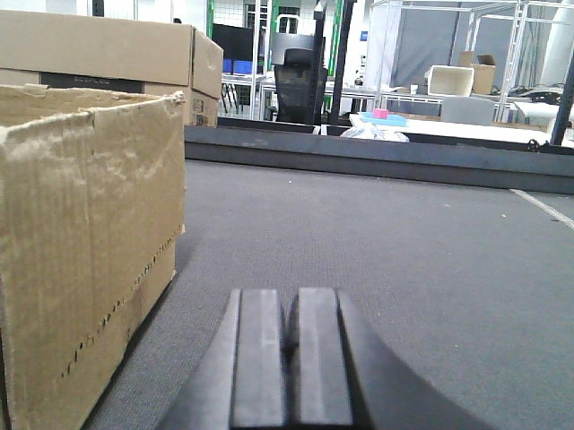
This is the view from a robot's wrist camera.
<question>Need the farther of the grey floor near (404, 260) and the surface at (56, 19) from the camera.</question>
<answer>I think the surface at (56, 19).</answer>
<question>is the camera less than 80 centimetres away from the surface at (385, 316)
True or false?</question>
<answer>True.</answer>
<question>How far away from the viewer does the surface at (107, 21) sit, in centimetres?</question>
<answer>I'd say 129.5 centimetres.</answer>
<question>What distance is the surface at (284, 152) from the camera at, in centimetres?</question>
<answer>Estimated at 134.3 centimetres.</answer>
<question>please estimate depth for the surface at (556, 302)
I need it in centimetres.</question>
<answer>About 49.1 centimetres from the camera.</answer>
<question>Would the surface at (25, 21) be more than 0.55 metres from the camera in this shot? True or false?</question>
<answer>True.</answer>
